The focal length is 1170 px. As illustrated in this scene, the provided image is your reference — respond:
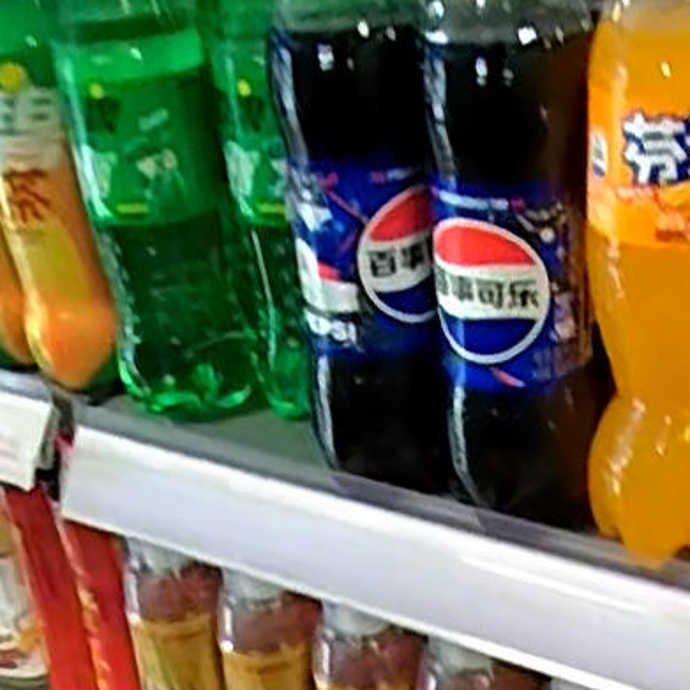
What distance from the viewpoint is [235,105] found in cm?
49.3

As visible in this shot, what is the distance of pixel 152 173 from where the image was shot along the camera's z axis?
0.511 m

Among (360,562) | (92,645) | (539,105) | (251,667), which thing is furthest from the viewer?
(92,645)

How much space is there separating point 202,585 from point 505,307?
1.131 ft

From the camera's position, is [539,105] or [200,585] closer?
[539,105]

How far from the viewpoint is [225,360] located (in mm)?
593

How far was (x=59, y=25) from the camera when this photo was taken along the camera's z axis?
0.511m

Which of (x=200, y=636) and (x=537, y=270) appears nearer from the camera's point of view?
(x=537, y=270)

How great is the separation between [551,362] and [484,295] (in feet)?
0.118

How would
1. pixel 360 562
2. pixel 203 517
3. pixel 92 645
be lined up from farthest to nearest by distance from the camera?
pixel 92 645 > pixel 203 517 > pixel 360 562

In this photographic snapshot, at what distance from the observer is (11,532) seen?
78.5cm

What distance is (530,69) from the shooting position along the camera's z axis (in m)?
0.392

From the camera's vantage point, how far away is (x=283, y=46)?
437mm

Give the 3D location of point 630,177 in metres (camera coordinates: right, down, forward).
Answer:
(0.089, -0.052, 0.363)

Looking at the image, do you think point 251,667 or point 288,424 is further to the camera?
point 251,667

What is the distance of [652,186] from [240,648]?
406mm

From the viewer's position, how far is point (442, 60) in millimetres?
405

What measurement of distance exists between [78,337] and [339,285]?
7.30 inches

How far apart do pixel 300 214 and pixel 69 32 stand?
139 millimetres

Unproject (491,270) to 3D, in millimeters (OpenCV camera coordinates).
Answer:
(51, -26, 405)

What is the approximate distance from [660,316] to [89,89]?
0.830ft

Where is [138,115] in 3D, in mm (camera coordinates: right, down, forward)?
(-83, -93, 503)

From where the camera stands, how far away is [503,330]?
415 millimetres
